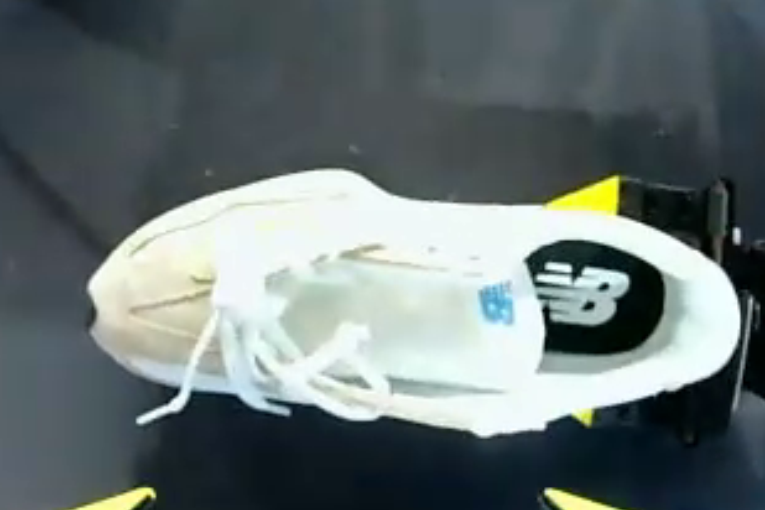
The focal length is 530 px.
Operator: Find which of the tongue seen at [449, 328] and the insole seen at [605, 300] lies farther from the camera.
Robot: It's the insole.
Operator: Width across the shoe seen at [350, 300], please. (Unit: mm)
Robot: Something like 77 mm.
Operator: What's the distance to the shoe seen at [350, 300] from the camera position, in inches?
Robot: That's 7.7 in.
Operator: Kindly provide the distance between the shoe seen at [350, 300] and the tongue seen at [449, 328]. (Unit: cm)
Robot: About 3.9 cm apart.
